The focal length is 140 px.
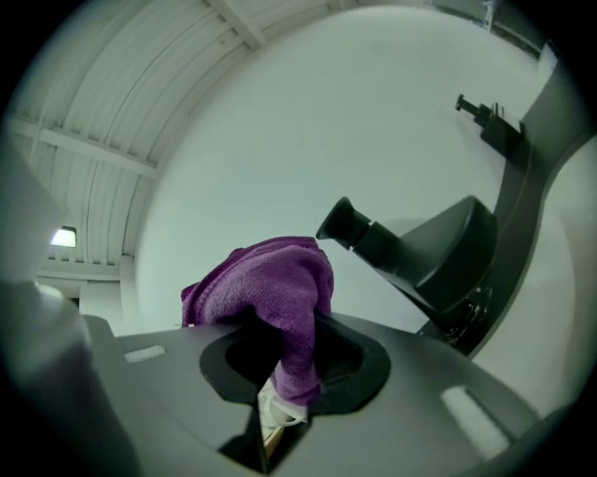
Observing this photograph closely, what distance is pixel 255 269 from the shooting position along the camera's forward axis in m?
0.085

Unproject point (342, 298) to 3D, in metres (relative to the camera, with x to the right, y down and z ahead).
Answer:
(0.066, 0.094, 0.202)

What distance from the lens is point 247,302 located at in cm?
7.6

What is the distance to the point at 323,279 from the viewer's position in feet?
0.338

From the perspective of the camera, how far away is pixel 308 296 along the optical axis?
0.089m

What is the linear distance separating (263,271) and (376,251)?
0.111m

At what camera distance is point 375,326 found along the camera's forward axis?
0.220 feet

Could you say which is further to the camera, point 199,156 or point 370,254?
point 199,156

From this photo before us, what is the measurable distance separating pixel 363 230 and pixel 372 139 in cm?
20.0

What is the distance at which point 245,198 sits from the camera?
0.325 meters

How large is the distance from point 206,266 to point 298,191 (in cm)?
33.4

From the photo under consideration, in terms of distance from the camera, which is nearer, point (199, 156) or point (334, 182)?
point (334, 182)

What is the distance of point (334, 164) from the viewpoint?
237 mm

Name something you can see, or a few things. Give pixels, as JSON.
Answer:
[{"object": "black faucet", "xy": [423, 253]}]

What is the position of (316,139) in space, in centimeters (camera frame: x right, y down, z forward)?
(3.6, -20.9, 26.3)

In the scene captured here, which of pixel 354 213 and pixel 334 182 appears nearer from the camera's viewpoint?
pixel 354 213

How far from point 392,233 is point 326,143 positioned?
0.225 metres

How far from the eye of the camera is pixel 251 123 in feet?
1.266
